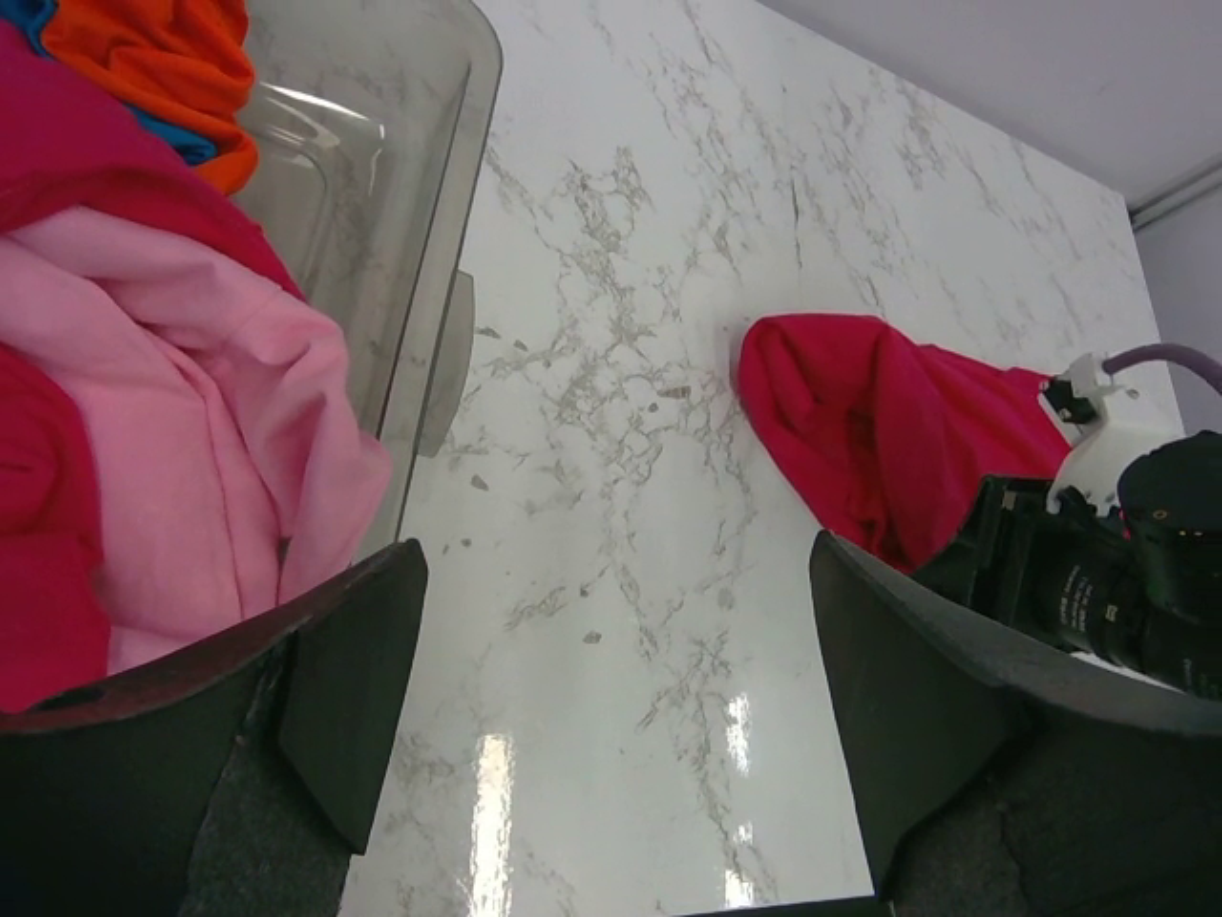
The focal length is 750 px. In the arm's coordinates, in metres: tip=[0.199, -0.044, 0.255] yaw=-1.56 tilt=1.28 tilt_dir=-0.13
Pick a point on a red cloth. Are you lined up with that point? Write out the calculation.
Red cloth: pixel (884, 428)
Where the gripper would land, going straight down: (390, 669)
Gap right in the image ~ 0.288 m
Gap up in the image ~ 0.161 m
Image right, in the arm's axes = (cos(yaw), sin(yaw)) = (cos(-1.56), sin(-1.56)) = (0.011, -1.000)
Image up, in the arm's axes = (-sin(yaw), cos(yaw)) = (1.000, 0.011)
Move = gap right * image right + gap up * image up = 0.288 * (0.011, -1.000) + 0.161 * (1.000, 0.011) = (0.164, -0.286) m
New position = tip + move = (0.199, -0.044) + (0.164, -0.286) = (0.363, -0.330) m
Length of the move = sqrt(0.164**2 + (-0.286)**2) = 0.330 m
Lined up (within 0.02 m)? 0.330 >= 0.02, so no
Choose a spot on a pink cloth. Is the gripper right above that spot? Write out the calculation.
Pink cloth: pixel (205, 381)
Where the gripper would land, going straight down: (390, 669)
Gap right in the image ~ -0.097 m
Gap up in the image ~ 0.104 m
Image right, in the arm's axes = (cos(yaw), sin(yaw)) = (cos(-1.56), sin(-1.56)) = (0.011, -1.000)
Image up, in the arm's axes = (-sin(yaw), cos(yaw)) = (1.000, 0.011)
Move = gap right * image right + gap up * image up = -0.097 * (0.011, -1.000) + 0.104 * (1.000, 0.011) = (0.103, 0.098) m
New position = tip + move = (0.199, -0.044) + (0.103, 0.098) = (0.302, 0.054) m
Length of the move = sqrt(0.103**2 + 0.098**2) = 0.142 m
Lined up (within 0.02 m)? 0.142 >= 0.02, so no
